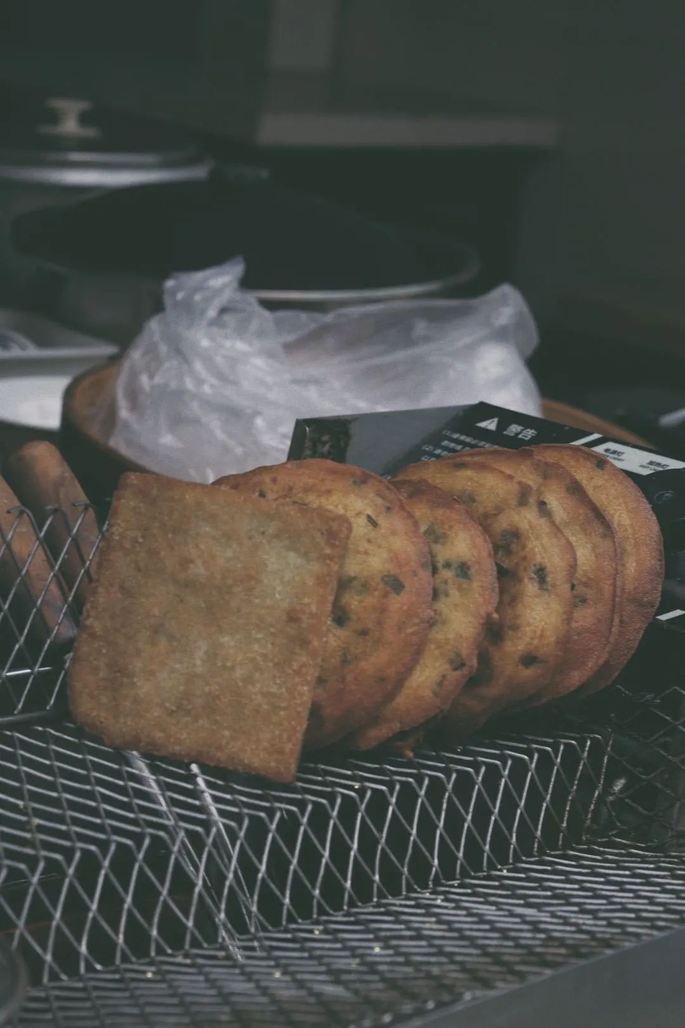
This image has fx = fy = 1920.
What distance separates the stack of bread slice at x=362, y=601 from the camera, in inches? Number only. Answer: 28.4
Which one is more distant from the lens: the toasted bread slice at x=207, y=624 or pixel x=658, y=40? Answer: pixel x=658, y=40
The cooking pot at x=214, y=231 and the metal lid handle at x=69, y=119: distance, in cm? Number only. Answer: 44.0
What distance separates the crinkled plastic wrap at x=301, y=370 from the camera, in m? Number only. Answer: 1.006
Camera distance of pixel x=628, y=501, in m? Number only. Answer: 0.778
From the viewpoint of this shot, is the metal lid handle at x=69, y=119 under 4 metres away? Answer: Yes
